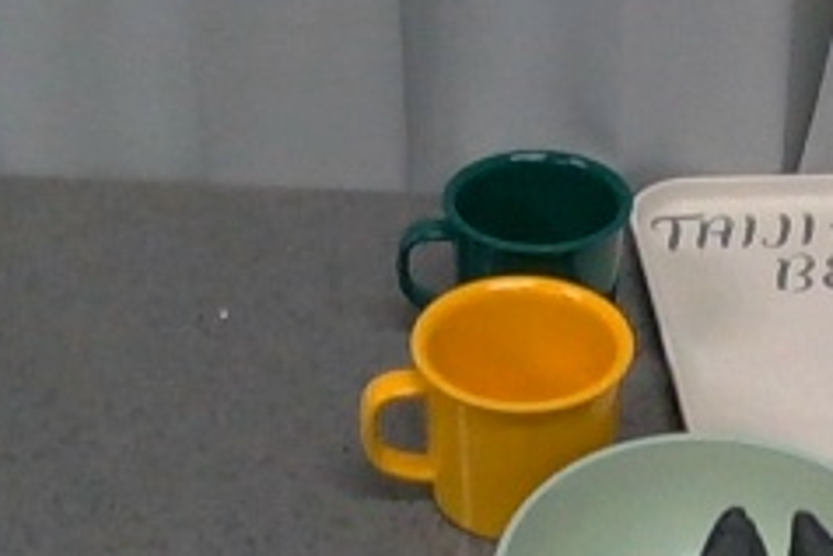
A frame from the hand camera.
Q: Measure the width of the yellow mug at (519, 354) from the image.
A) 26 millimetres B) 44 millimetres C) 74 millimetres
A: C
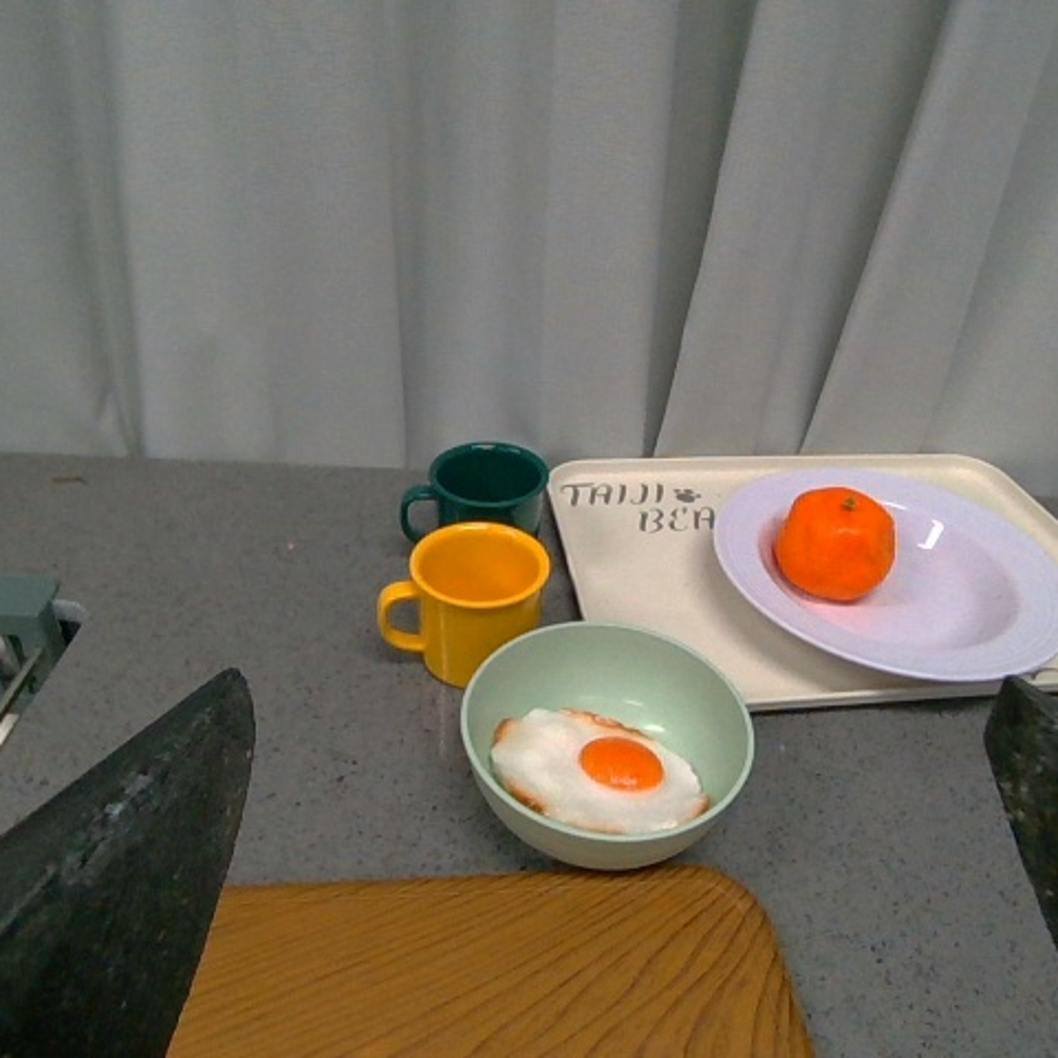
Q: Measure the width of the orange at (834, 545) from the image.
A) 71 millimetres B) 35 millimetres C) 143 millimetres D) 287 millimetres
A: A
